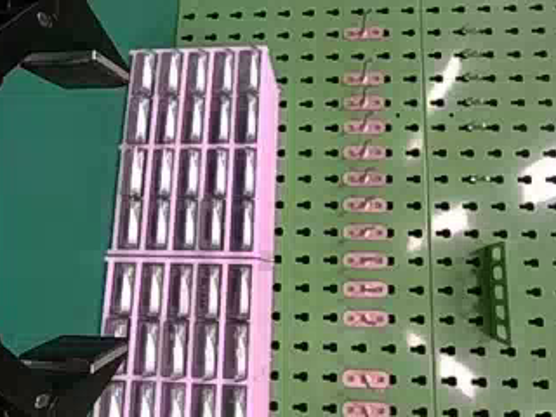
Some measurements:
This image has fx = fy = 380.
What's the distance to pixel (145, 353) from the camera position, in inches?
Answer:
21
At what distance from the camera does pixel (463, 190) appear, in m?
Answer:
0.65
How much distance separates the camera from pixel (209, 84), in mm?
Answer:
584
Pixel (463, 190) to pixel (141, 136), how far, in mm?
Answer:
547
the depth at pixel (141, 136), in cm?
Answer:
58
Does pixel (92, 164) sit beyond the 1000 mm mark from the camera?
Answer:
nope
